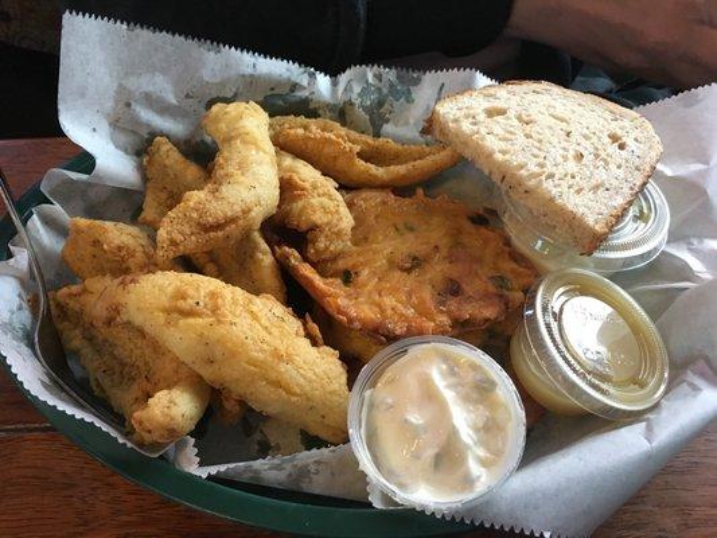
the fried fish fillet at (237, 346) or the slice of white bread at (553, 154) farther away: The slice of white bread.
the fried fish fillet at (237, 346) major axis length: 0.10 m.
estimated depth of the clear plastic container at (361, 412): 0.44 m.
width of the slice of white bread at (553, 154): 0.06 m.
the slice of white bread at (553, 154) maximum length: 0.10 m.
the clear plastic container at (361, 412) - width: 0.07 m.
